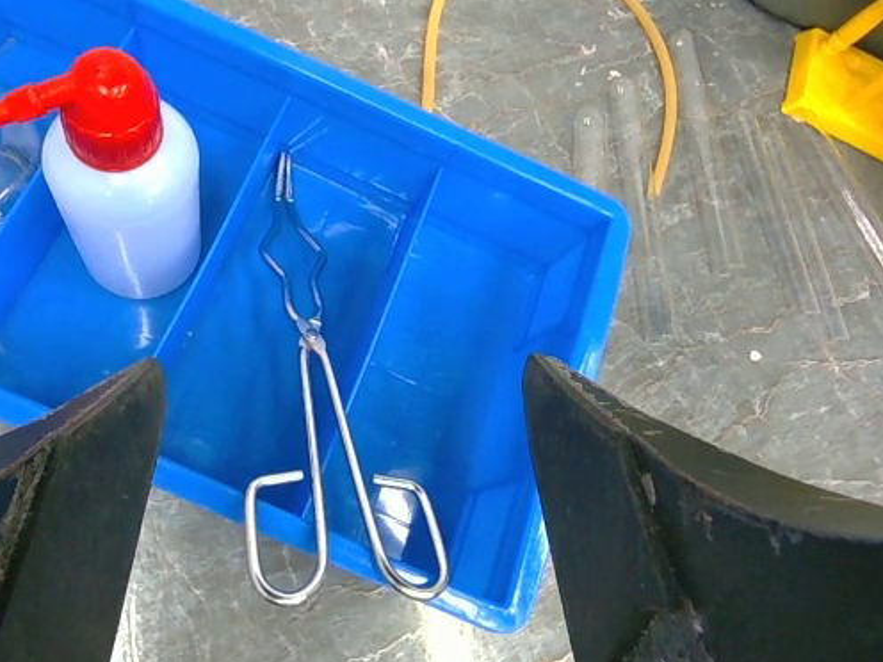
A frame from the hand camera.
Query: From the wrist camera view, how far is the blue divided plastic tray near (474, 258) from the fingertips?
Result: 10.2 inches
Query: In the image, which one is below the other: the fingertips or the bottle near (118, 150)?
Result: the fingertips
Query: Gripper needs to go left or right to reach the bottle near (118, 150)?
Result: left
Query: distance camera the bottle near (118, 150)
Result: 9.4 inches
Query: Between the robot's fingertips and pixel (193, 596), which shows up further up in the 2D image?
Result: the robot's fingertips
